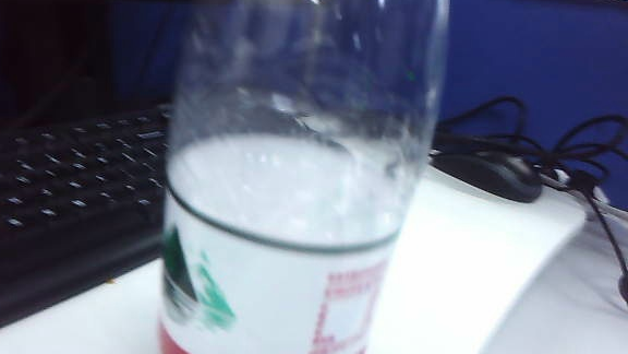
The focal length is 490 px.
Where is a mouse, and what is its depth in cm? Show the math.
Position in the image: (505, 175)
Edges: (482, 189), (494, 152)
Size in pixels = √((494 - 482)² + (189 - 152)²) = 39 px
True size ≈ 3.9 cm
Distance = focal length × true size / size in pixels = 490 × 3.9 / 39 = 49.0 cm
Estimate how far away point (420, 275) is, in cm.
33.6
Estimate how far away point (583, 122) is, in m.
0.582
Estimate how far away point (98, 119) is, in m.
0.404
